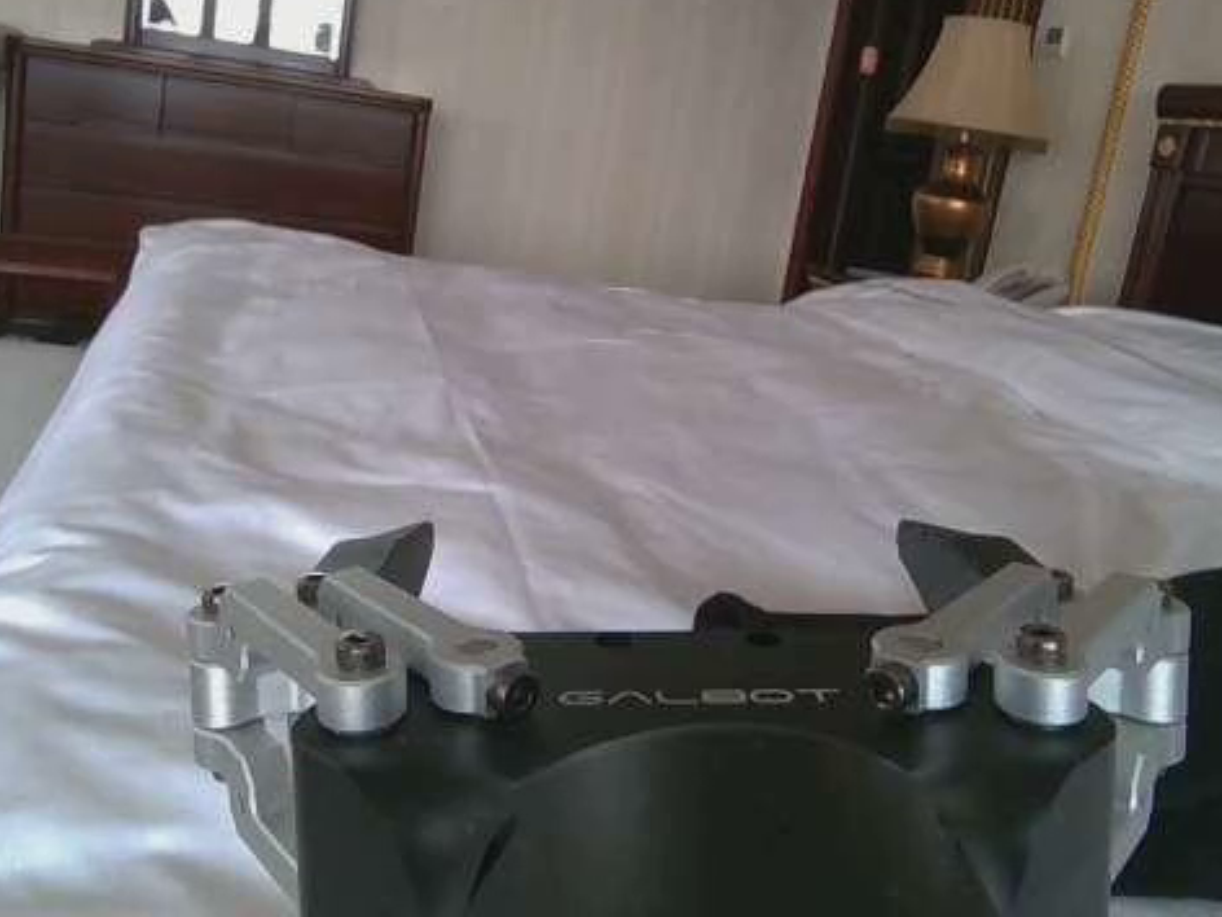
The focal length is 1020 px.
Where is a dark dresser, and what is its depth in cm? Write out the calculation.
Position in the image: (122, 138)
Endpoints: (9, 134), (419, 170)
Size in the image = sqrt((419 - 9)^2 + (170 - 134)^2) = 412 px
Physical size: about 113.8 cm
Distance from the camera = focal length * physical size / size in the image = 1020 * 113.8 / 412 = 281.7 cm
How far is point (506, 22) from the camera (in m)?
3.65
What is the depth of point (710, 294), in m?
4.12
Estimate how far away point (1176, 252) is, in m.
2.35
